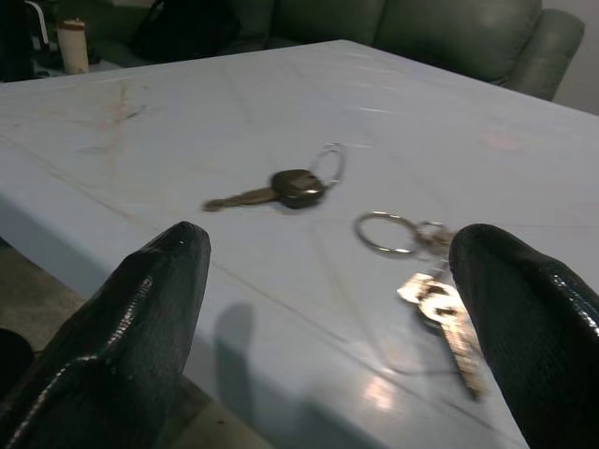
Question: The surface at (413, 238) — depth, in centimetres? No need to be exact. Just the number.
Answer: 24

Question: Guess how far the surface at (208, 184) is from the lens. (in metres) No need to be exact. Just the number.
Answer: 0.25

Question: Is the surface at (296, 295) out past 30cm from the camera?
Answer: No

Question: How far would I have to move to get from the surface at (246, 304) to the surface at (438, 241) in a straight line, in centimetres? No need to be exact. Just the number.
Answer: 13

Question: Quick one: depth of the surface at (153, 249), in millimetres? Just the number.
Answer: 79

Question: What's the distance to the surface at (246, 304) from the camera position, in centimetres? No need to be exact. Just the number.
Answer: 17

